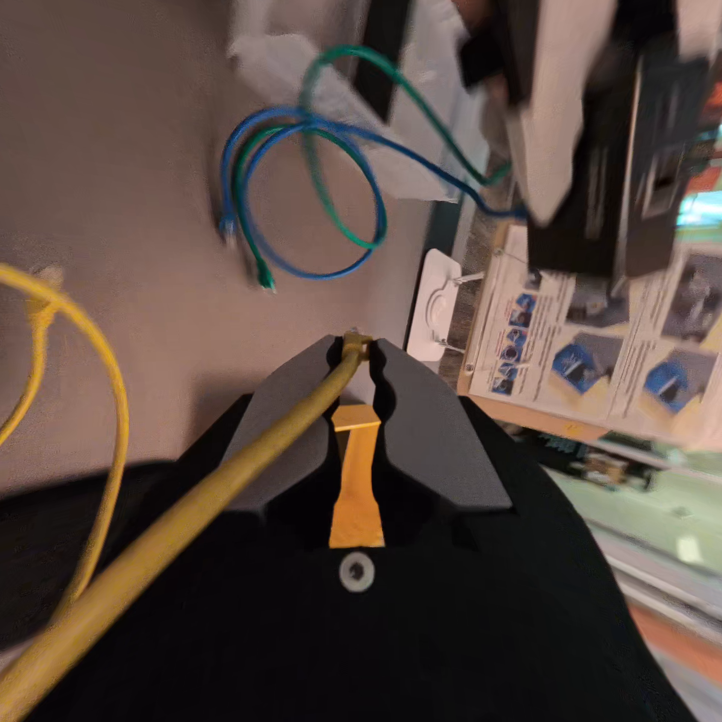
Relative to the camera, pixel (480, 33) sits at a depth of 0.130 m.
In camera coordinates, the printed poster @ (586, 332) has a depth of 0.463 m.
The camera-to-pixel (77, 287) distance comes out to 0.235 m.
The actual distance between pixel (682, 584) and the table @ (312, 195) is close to 4.624 m.
